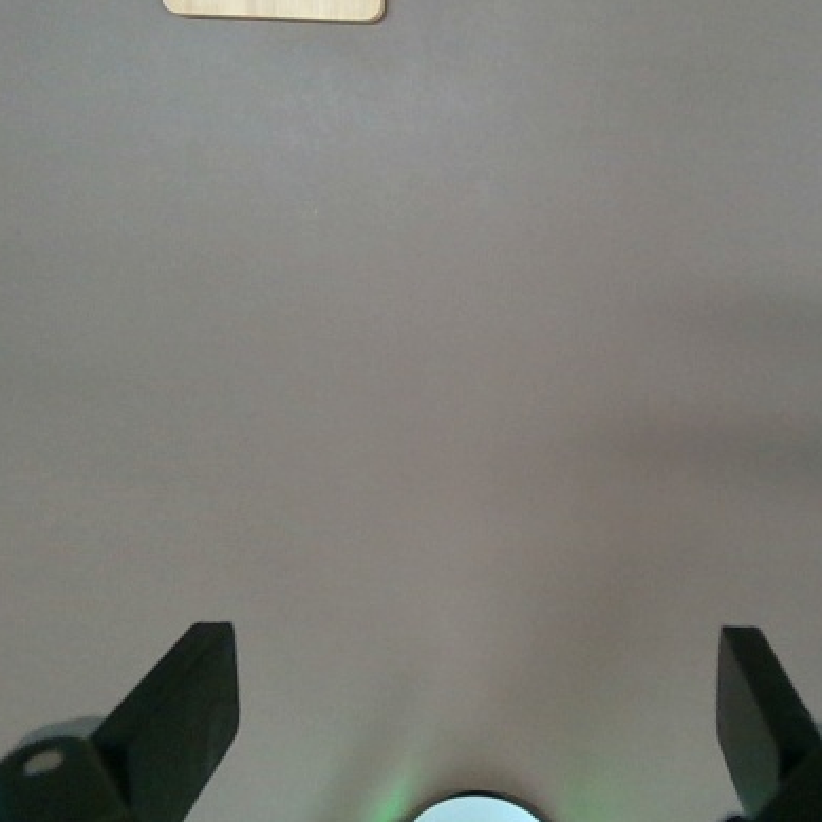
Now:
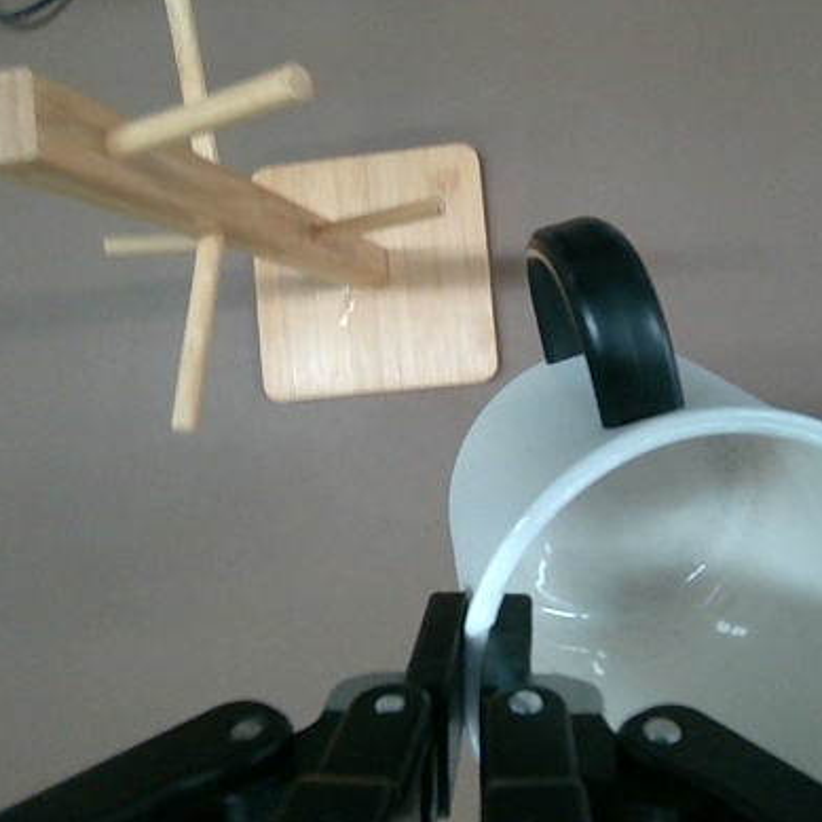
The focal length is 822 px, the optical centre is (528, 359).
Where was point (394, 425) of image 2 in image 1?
[281, 53]
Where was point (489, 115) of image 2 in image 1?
out of view
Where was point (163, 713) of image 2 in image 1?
[61, 287]
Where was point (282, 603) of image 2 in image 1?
[169, 204]
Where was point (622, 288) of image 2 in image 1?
moved
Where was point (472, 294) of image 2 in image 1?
out of view
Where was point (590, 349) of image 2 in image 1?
moved
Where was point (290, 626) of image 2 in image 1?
[175, 225]
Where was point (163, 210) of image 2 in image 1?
out of view
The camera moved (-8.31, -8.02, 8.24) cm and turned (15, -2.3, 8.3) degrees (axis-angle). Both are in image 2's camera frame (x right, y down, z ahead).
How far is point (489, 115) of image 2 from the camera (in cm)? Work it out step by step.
Match in image 1: out of view, so can't triangulate
Estimated depth ≈ 56.2 cm
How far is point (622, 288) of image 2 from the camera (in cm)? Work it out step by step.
Match in image 1: it moved, so can't triangulate
Estimated depth ≈ 14.4 cm
